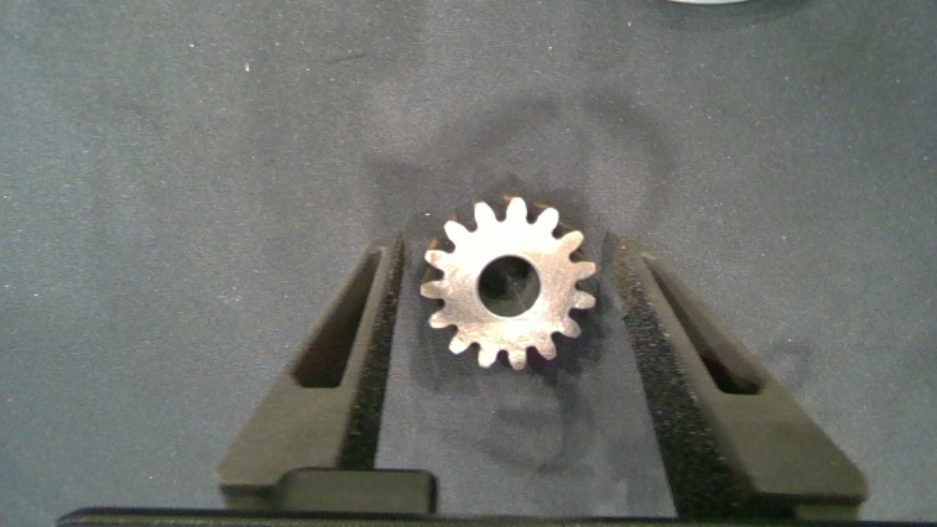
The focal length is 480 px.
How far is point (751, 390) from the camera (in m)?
0.081
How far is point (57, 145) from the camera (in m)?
0.127
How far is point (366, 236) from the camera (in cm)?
13.5
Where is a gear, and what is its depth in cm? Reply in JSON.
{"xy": [505, 290], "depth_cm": 13.2}
